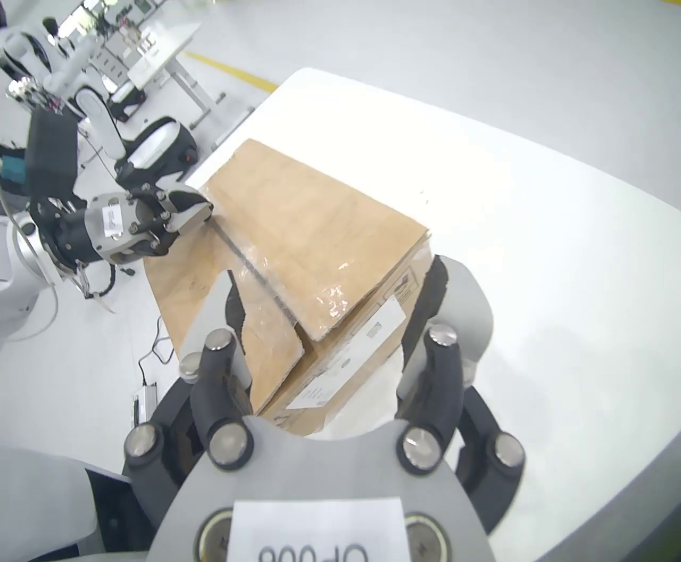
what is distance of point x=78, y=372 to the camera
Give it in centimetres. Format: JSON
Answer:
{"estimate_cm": 169.4}
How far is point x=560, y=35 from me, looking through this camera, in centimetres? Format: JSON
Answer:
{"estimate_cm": 105.1}
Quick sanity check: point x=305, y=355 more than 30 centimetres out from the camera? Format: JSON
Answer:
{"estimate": false}
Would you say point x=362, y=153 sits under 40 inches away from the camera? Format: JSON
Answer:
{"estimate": true}
